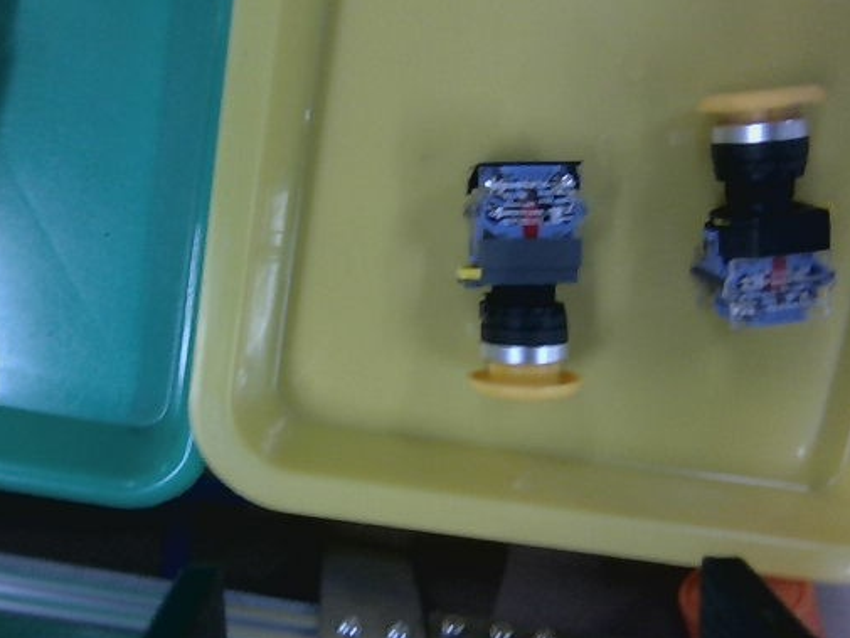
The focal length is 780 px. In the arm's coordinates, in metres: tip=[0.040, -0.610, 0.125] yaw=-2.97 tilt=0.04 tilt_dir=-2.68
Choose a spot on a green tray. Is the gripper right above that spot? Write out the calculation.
Green tray: at (31, 280)
Where the gripper would land: (420, 419)
Error right in the image ≈ -0.136 m
Error up in the image ≈ 0.055 m
Image right, in the arm's axes = (cos(yaw), sin(yaw)) = (cos(-2.97), sin(-2.97)) = (-0.985, -0.171)
Image up, in the arm's axes = (-sin(yaw), cos(yaw)) = (0.171, -0.985)
Move = error right × image right + error up × image up = -0.136 × (-0.985, -0.171) + 0.055 × (0.171, -0.985) = (0.143, -0.031) m
Goal = tip + move = (0.040, -0.610) + (0.143, -0.031) = (0.183, -0.641) m
Distance to move = √(0.143² + (-0.031)²) = 0.146 m
Lined up (within 0.02 m)? 0.146 ≥ 0.02, so no
